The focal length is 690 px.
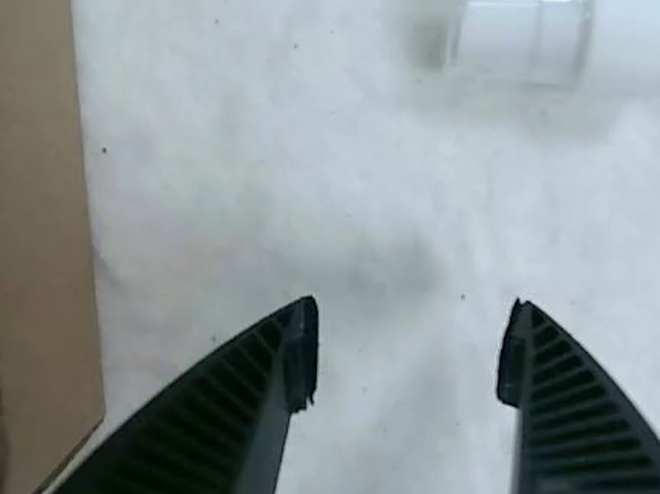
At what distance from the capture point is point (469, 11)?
4.82 inches

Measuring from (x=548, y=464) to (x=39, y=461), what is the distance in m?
0.076

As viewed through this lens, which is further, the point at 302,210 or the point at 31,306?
the point at 302,210

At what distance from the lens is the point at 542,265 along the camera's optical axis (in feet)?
0.467

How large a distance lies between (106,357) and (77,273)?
0.023 metres

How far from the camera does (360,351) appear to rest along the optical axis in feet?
0.476

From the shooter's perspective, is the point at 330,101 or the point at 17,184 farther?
the point at 330,101

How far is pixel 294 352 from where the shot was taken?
117mm

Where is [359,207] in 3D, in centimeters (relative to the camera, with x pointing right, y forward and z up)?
(0.6, 14.2, 0.8)

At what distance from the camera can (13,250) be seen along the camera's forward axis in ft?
0.337

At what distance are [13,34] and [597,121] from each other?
0.352 feet

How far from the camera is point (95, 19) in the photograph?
0.140 m

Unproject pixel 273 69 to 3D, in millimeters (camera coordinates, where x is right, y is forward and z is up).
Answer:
(-11, 140, 36)

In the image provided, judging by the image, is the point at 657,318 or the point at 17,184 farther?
the point at 657,318

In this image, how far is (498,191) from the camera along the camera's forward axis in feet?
0.463

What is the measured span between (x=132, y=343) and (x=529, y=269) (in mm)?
84

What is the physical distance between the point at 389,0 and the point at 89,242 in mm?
77

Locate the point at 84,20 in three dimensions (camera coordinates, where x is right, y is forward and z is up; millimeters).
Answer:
(-48, 140, 45)

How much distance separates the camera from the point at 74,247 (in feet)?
0.428

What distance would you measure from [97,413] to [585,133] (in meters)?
0.113

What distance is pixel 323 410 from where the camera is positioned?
14.7cm
